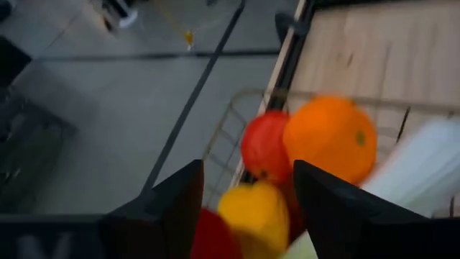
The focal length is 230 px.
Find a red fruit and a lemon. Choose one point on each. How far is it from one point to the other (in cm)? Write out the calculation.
Red fruit: pixel (264, 147), depth ≈ 21.6 cm
Lemon: pixel (253, 215), depth ≈ 19.1 cm
Difference in the image plane ≈ 5.6 cm
Depth difference = 21.6 - 19.1 = 2.5 cm
Distance = sqrt(difference in the image plane^2 + depth difference^2) = sqrt(5.6^2 + 2.5^2) = 6.1 cm
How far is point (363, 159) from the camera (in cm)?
16.0
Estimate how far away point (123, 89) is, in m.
2.170
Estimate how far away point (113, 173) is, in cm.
165.0
